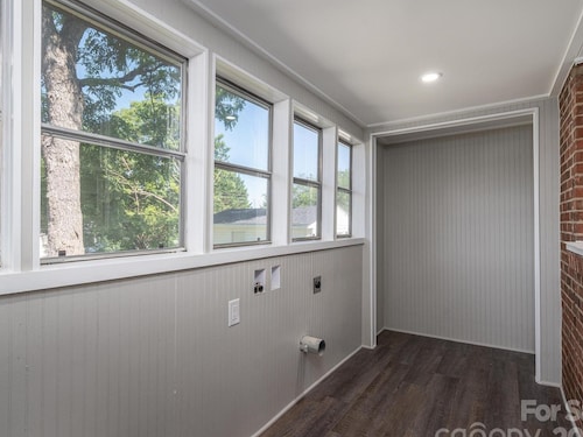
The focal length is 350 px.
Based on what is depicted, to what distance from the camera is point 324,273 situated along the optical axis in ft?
10.2

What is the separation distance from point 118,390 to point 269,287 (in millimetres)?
1147

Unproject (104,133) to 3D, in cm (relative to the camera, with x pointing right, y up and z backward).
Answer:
(-83, 37, -149)

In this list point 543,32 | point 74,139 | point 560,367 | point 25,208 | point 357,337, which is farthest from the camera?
point 357,337

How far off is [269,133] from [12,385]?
2101 millimetres

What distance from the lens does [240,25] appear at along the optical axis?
1.96 meters

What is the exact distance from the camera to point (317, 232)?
3.31 meters

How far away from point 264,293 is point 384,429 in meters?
1.22

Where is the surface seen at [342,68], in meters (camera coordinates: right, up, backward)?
(0.36, 1.08, -2.56)

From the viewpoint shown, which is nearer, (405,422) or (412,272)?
(405,422)

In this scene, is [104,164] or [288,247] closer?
[104,164]

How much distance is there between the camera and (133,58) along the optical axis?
64.6 inches

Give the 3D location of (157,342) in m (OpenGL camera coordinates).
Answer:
(-0.63, -0.58, -1.60)

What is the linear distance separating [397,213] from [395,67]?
7.56ft

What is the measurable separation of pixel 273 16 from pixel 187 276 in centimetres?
146

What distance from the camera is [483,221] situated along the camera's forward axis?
4.06 metres

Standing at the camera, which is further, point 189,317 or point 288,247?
point 288,247

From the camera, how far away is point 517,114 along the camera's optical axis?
3283mm

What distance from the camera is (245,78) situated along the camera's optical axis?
2222 millimetres

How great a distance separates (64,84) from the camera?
1357mm

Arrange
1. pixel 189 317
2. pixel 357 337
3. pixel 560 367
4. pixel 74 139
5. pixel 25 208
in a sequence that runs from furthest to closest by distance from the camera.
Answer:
pixel 357 337, pixel 560 367, pixel 189 317, pixel 74 139, pixel 25 208

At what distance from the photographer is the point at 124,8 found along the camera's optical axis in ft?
4.82

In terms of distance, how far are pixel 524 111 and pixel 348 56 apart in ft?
6.09
